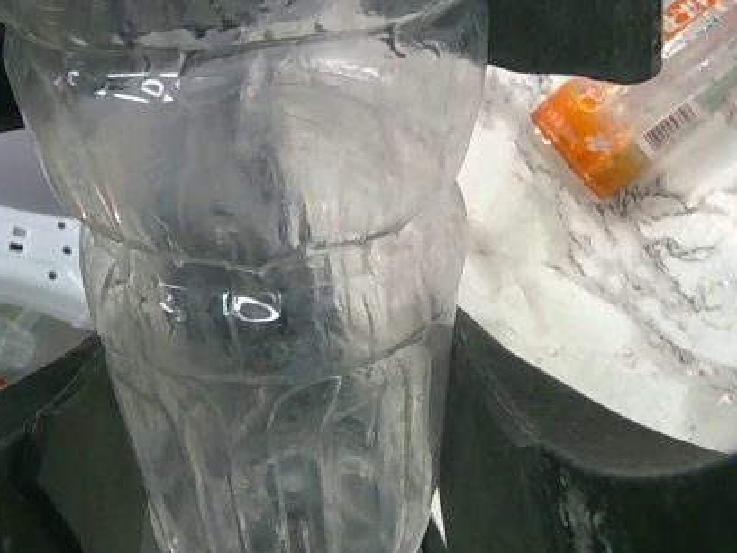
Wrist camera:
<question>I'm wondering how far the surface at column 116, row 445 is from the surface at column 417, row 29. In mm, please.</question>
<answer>The distance is about 72 mm.</answer>
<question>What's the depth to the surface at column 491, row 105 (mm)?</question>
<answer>499 mm, roughly.</answer>
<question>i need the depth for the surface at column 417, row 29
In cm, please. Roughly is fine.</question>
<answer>Roughly 8 cm.</answer>
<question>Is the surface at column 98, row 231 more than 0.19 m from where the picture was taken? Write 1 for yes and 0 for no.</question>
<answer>0</answer>
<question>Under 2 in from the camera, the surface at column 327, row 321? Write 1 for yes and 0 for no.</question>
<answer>0</answer>
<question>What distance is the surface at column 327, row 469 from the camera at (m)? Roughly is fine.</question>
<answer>It's 0.11 m away.</answer>
